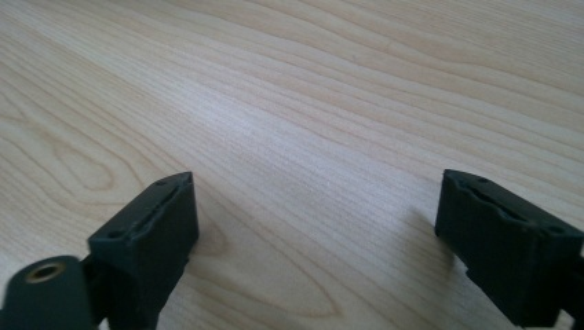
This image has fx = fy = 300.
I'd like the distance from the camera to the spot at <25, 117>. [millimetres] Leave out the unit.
124
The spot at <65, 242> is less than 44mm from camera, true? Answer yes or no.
no
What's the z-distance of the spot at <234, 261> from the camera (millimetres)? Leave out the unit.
96
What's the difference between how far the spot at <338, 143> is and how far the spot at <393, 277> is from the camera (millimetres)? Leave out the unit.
24
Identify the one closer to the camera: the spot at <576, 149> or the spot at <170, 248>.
spot at <170, 248>
